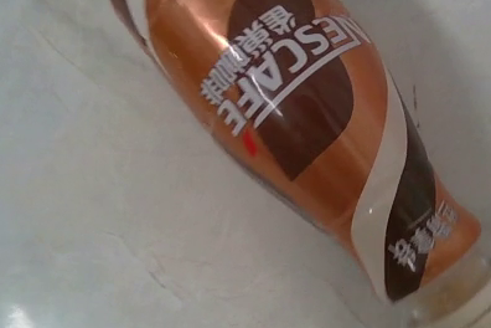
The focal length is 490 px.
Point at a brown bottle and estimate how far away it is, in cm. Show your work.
Location: (289, 83)
Edge pixels: (260, 178), (385, 70)
Apparent span = √((385 - 260)² + (178 - 70)²) = 165 px
Actual span ≈ 4.5 cm
Depth = focal length · actual span / apparent span = 490 · 4.5 / 165 = 13.4 cm
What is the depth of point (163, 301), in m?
0.174
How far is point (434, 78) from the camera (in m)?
0.179
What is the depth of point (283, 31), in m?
0.125
